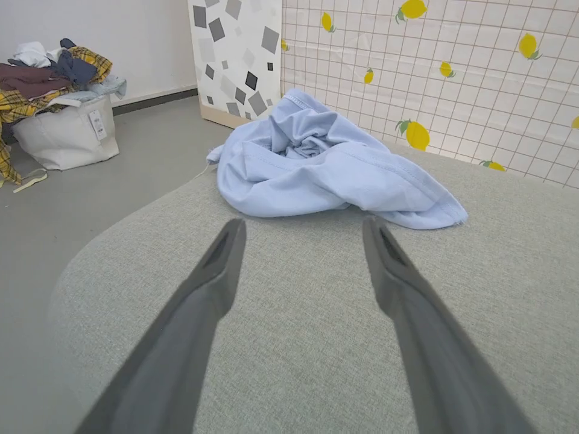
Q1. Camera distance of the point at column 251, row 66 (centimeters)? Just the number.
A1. 114.4

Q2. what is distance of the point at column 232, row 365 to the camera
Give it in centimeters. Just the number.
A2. 20.8

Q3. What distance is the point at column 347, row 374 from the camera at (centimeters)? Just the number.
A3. 19.8

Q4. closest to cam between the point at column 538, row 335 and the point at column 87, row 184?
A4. point at column 538, row 335

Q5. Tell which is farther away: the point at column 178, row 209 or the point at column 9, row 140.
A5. point at column 9, row 140

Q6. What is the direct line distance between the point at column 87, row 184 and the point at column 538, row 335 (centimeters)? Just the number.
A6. 121.9

